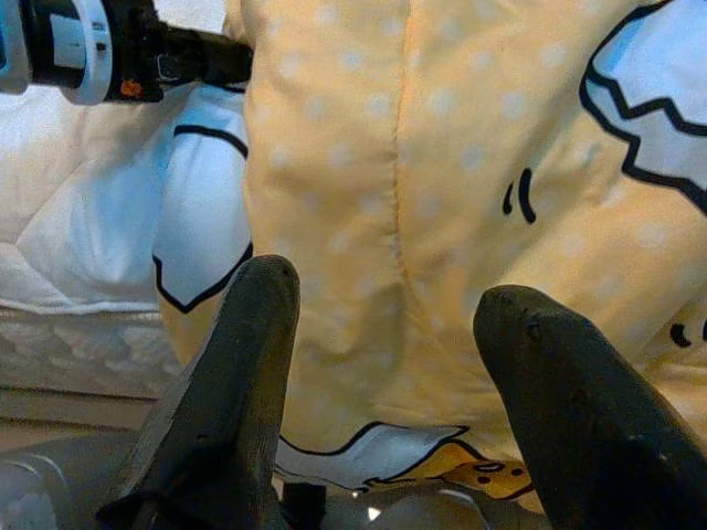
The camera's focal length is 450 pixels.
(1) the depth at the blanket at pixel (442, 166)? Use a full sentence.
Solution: The camera sees the blanket at pixel (442, 166) at a depth of 19.0 centimeters.
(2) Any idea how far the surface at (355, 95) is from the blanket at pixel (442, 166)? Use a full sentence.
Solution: The distance separating the surface at (355, 95) and the blanket at pixel (442, 166) is roughly 5.1 centimeters.
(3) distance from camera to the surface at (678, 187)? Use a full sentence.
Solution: From the viewpoint of this photo, the surface at (678, 187) is 16.9 centimeters away.
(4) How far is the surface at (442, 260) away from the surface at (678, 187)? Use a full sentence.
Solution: The Euclidean distance from the surface at (442, 260) to the surface at (678, 187) measures 9.4 centimeters.
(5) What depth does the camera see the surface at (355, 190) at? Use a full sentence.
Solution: The camera is separated from the surface at (355, 190) by 20.4 centimeters.
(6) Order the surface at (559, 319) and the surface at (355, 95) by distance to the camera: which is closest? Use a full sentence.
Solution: In this photo, of the surface at (559, 319) and the surface at (355, 95), the one closer to the camera is the surface at (559, 319).
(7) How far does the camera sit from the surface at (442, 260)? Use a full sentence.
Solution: The depth at the surface at (442, 260) is 20.4 centimeters.
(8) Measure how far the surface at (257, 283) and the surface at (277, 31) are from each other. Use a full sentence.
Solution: Measured point to point, the surface at (257, 283) and the surface at (277, 31) are 17.4 centimeters apart.
